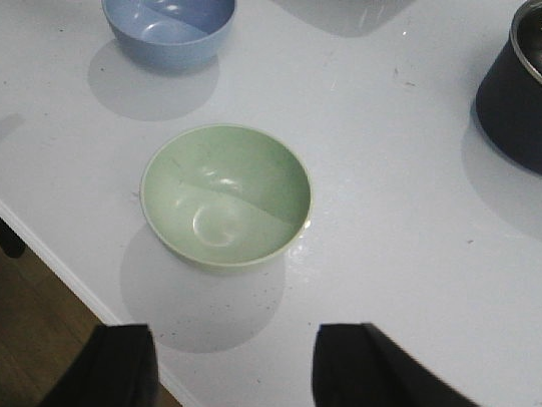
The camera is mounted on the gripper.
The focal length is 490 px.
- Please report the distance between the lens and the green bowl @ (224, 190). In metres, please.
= 0.426
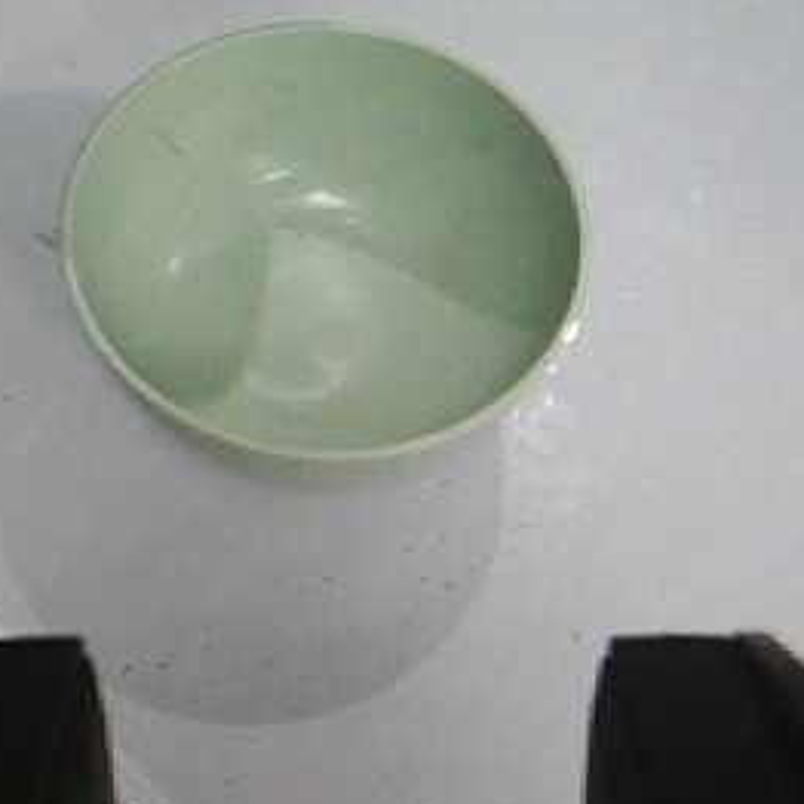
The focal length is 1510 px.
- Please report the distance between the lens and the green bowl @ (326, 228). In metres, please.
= 0.426
